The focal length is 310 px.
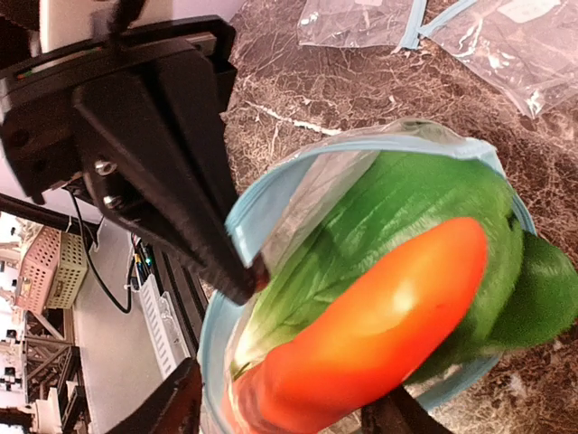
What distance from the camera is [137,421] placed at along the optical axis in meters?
0.06

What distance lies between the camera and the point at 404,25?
0.23 meters

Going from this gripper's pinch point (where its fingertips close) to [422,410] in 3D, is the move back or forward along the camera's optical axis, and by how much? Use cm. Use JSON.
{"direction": "back", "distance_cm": 3.4}

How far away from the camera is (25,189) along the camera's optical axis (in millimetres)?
89

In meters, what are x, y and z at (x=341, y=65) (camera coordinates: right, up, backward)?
(0.060, 0.147, -0.272)

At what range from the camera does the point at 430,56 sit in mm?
207

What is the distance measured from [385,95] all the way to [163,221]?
20.3cm

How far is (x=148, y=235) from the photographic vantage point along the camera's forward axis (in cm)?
10.7

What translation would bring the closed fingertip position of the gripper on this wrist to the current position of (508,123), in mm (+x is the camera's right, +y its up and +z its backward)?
(146, 113, -63)

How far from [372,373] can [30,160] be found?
124 millimetres

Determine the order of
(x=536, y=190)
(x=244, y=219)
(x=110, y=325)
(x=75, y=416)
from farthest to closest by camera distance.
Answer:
1. (x=75, y=416)
2. (x=110, y=325)
3. (x=536, y=190)
4. (x=244, y=219)

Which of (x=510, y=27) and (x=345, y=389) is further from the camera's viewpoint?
(x=510, y=27)

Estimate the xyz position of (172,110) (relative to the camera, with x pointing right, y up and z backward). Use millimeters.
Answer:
(-32, 32, -84)

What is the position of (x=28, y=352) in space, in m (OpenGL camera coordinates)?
(-2.749, -1.464, -2.372)

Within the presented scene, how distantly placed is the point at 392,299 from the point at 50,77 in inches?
4.34

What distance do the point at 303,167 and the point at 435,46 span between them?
21.6 centimetres

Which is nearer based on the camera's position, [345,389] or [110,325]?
[345,389]

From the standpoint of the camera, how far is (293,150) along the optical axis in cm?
28.5

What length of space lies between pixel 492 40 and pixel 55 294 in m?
0.94

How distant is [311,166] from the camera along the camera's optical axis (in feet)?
0.26

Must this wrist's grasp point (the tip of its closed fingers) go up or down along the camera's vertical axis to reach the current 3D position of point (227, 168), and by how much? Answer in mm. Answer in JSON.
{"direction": "up", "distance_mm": 66}

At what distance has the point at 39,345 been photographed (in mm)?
2522

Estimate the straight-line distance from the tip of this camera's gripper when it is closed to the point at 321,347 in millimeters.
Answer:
36

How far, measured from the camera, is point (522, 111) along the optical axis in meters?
0.15

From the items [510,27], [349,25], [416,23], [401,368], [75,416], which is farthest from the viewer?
[75,416]

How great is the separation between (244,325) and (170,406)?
4.7 cm

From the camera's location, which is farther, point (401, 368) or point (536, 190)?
point (536, 190)
